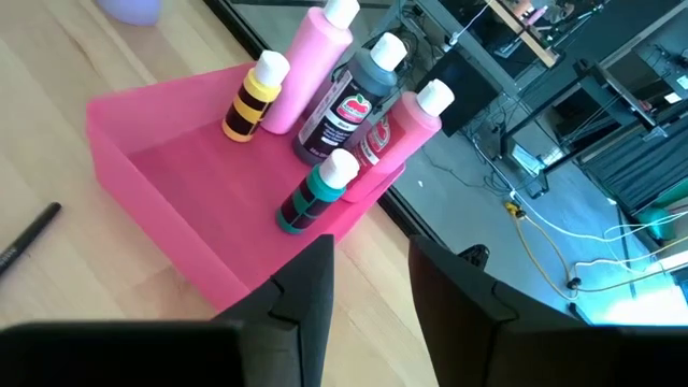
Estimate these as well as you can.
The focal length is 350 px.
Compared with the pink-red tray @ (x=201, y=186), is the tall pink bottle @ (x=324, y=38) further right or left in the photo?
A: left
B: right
B
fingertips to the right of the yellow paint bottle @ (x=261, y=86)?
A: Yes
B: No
A
